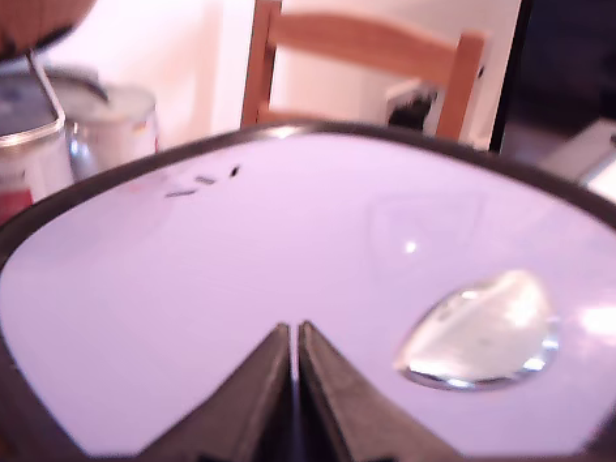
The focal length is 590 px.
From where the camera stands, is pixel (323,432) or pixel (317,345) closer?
pixel (323,432)
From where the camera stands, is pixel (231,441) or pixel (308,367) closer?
pixel (231,441)
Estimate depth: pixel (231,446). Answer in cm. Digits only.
8.2
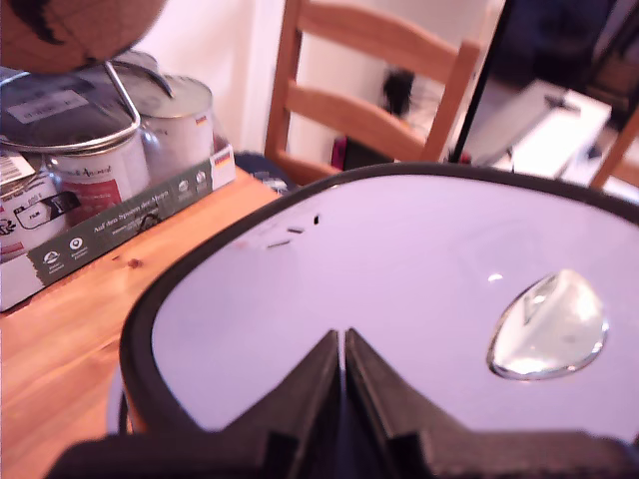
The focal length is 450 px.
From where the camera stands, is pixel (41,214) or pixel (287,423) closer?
pixel (287,423)
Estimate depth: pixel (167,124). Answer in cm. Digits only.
57.9
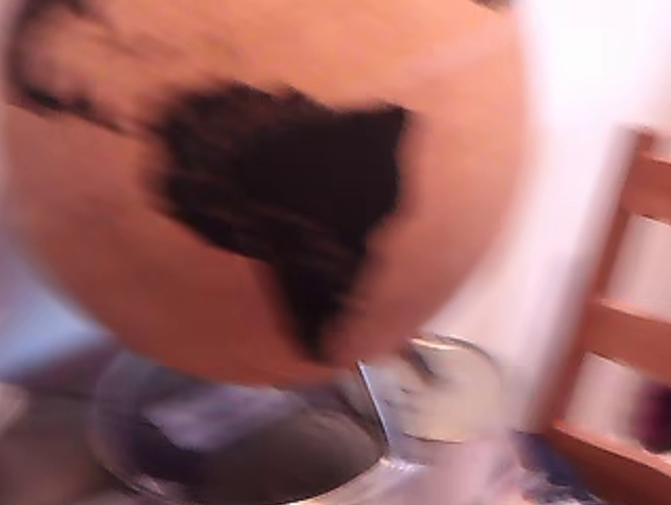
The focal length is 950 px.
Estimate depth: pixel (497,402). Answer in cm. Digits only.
66.3
